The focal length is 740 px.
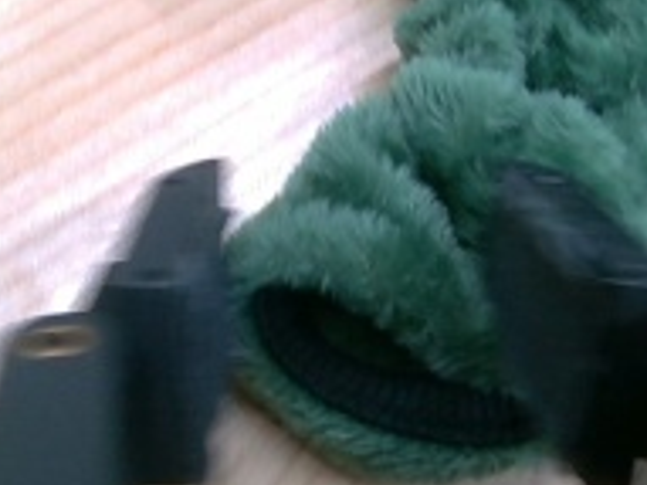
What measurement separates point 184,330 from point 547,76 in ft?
0.267

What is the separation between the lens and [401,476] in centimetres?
9.6

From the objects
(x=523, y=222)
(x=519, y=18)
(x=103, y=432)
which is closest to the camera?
(x=103, y=432)

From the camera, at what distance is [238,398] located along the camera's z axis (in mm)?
96

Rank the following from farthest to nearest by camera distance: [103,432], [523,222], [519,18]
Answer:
[519,18]
[523,222]
[103,432]

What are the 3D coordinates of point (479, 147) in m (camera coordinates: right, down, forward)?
(0.021, -0.013, 0.100)

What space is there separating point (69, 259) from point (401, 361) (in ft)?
0.174

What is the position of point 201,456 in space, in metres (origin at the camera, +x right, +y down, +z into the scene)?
(-0.013, 0.022, 0.077)

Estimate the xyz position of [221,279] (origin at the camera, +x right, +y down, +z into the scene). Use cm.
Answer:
(-1.2, 0.4, 8.7)

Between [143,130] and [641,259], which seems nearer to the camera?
[641,259]

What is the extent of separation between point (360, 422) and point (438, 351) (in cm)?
1.3

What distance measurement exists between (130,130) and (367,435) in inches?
2.61

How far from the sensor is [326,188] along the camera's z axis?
0.098 meters

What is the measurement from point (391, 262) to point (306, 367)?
17 mm

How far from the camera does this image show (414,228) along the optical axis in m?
0.096

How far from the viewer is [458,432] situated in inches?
3.68

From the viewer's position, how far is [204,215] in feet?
0.282

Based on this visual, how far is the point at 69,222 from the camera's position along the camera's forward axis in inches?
4.50

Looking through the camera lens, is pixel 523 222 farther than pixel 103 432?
Yes

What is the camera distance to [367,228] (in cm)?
9.5

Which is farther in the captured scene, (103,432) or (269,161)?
(269,161)

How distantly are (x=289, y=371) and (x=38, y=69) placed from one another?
7.2 cm

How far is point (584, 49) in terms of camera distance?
0.123 meters
